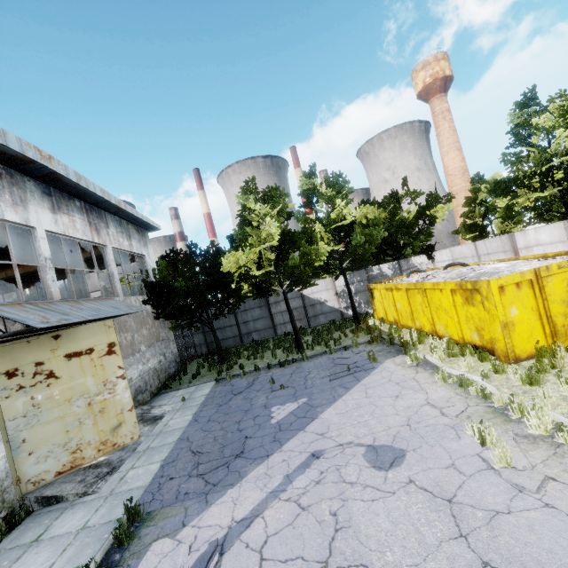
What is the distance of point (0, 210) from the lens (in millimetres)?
8625

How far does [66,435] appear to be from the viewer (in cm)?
786

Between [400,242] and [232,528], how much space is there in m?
23.5

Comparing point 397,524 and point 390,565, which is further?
point 397,524

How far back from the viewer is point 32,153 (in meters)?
9.51

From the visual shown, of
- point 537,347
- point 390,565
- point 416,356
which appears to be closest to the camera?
point 390,565

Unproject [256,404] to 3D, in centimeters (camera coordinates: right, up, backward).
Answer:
(-99, -441, -1041)

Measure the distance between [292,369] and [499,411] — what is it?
8488 millimetres

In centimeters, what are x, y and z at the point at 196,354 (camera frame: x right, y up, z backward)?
(-723, -583, -2348)

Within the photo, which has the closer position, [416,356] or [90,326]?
[90,326]

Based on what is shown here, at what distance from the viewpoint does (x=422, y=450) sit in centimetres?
582

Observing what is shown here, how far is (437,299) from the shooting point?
11.7 metres

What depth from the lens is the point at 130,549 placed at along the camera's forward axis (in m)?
5.14

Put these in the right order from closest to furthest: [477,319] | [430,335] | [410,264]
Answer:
[477,319] → [430,335] → [410,264]

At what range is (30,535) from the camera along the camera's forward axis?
623 centimetres

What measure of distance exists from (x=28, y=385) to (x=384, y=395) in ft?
32.6

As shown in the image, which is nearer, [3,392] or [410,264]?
[3,392]

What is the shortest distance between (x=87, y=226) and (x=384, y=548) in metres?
14.9

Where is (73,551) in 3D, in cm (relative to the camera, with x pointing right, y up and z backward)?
(-404, -513, -545)

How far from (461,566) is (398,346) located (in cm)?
995

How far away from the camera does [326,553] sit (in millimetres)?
4164

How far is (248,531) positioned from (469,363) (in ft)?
25.9

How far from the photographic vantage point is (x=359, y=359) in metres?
12.5
